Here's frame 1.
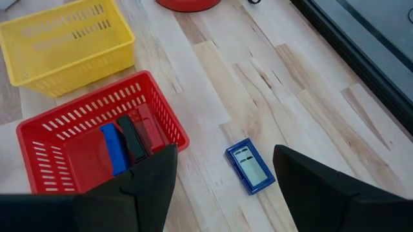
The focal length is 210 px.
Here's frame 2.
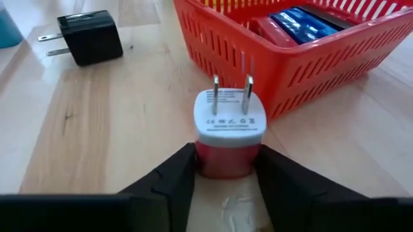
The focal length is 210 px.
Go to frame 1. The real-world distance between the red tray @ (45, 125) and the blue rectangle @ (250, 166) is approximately 24.5 centimeters.
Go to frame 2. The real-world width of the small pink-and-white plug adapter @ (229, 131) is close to 2.5 centimeters.
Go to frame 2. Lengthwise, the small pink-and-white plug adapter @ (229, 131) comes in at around 4.1 centimeters.
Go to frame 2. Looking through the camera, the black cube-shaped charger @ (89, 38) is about 14.5 centimeters away.
